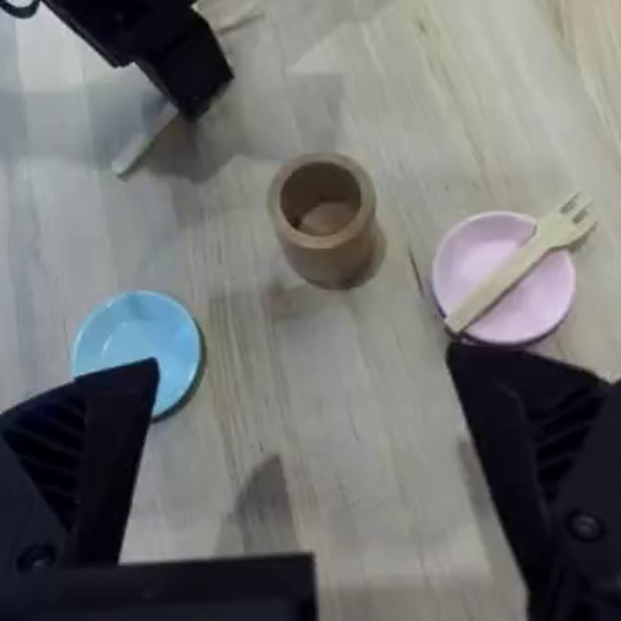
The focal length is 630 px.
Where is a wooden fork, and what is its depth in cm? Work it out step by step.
Pixel: (570, 223)
Opposite edges: (447, 316), (589, 209)
Size in the image = sqrt((589 - 447)^2 + (316 - 209)^2) = 178 px
Real size ≈ 10.5 cm
Depth = focal length * real size / size in the image = 630 * 10.5 / 178 = 37.2 cm
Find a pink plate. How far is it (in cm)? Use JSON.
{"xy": [482, 242], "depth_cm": 37.4}
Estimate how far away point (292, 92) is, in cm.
42.7
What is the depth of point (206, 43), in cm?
35.0
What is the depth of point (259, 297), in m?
0.386
